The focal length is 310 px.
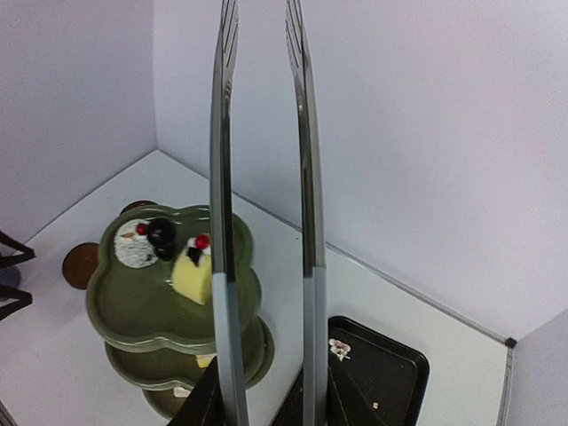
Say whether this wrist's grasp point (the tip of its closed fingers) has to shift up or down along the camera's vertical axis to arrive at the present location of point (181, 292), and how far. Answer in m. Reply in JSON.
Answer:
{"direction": "down", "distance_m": 0.027}

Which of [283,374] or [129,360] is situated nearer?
[129,360]

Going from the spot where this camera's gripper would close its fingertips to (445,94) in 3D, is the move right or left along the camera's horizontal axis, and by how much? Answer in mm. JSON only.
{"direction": "right", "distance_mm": 267}

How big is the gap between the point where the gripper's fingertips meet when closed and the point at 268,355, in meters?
0.45

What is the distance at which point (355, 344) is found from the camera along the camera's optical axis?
54.1 centimetres

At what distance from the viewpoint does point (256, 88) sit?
0.58m

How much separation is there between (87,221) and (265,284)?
436mm

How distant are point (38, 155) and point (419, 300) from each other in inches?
35.20

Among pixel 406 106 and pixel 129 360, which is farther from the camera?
pixel 406 106

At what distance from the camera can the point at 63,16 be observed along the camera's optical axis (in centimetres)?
38.8

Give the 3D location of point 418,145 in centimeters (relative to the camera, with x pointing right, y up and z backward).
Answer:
(24.4, 11.9, -48.3)

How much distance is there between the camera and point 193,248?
0.907 ft

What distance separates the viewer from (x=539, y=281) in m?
0.48

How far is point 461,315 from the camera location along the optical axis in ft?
2.07

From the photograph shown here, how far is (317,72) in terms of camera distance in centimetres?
49.8

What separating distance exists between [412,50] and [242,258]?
39.6cm

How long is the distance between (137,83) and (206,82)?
7.59 inches

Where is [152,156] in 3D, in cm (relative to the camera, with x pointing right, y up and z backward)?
(-35.3, 16.1, -80.0)

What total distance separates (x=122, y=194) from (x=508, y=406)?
1073mm

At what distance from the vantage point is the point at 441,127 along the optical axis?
44.3cm

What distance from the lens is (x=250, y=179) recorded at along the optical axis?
72.7cm

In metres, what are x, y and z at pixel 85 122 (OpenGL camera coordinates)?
(-0.432, 0.206, -0.573)

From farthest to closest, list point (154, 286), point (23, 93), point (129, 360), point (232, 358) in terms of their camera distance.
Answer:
1. point (23, 93)
2. point (129, 360)
3. point (154, 286)
4. point (232, 358)

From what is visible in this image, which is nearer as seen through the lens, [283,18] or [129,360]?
[129,360]

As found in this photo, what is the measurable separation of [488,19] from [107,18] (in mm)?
691

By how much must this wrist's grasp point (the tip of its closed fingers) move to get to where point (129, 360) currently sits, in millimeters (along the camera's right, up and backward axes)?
(-192, -138, -239)

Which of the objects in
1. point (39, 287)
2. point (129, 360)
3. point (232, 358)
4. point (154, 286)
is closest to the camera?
point (232, 358)
